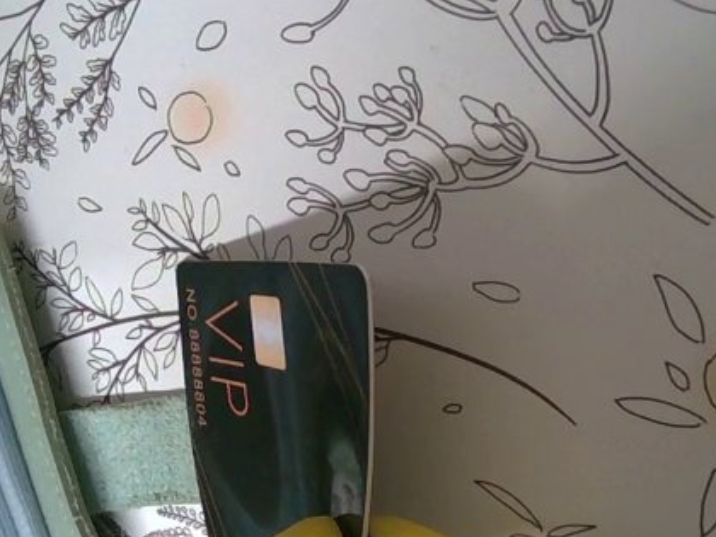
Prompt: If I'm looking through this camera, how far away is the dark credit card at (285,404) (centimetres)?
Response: 9.7 centimetres

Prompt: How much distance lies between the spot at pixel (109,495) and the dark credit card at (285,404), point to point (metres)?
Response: 0.057 metres

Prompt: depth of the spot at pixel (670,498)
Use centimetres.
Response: 9.2 centimetres

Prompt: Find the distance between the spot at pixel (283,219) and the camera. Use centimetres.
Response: 10.9 centimetres

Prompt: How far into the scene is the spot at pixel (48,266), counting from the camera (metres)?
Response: 0.131 metres

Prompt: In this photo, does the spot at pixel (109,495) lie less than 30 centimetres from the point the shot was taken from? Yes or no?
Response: Yes

